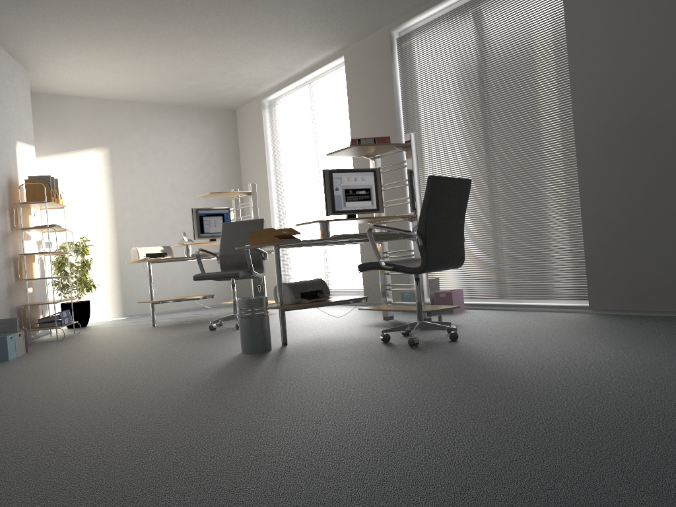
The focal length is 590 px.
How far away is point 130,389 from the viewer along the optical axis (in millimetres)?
3054

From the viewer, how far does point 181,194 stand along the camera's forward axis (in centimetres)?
849

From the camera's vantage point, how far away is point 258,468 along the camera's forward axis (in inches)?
68.2

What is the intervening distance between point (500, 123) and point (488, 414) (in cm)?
368

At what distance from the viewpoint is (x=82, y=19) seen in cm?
544

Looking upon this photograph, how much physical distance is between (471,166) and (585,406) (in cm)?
370

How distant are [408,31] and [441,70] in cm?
75

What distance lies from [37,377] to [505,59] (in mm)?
4407

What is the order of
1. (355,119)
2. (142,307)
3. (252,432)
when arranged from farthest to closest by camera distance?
1. (142,307)
2. (355,119)
3. (252,432)

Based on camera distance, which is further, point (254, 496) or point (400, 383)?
point (400, 383)

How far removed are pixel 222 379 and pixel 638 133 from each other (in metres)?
3.32

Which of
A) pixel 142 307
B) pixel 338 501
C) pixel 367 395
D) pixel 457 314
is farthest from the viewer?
pixel 142 307

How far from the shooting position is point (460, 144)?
18.3 feet

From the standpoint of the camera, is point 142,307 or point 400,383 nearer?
point 400,383

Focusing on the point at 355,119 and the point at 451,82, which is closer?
the point at 451,82

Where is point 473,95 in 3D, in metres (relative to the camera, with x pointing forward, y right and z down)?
(5.42, 1.26, -1.46)

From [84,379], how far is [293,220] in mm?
4847

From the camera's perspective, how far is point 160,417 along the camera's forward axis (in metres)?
2.43

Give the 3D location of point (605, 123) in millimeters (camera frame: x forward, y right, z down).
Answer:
(4354, 1986, -970)

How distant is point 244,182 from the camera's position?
9.02 m

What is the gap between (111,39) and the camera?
19.5 feet

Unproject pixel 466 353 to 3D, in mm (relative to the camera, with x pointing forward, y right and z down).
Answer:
(3285, 721, 561)

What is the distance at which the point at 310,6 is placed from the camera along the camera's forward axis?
5.58 m
